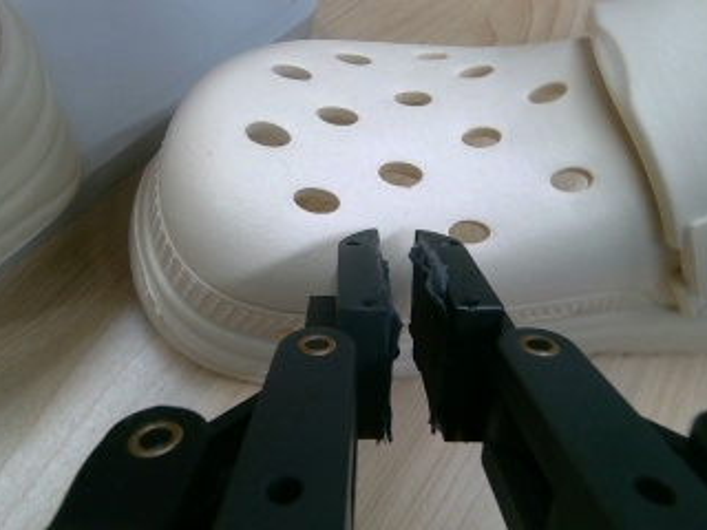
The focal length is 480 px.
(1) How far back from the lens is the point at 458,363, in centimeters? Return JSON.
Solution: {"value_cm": 7.9}
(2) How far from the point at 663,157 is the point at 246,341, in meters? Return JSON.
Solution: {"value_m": 0.115}
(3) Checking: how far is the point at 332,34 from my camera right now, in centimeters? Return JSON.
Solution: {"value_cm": 22.5}
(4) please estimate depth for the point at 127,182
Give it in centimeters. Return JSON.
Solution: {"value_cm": 16.2}
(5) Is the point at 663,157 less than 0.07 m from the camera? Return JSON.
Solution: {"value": false}
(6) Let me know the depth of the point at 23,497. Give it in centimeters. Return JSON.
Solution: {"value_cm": 11.8}
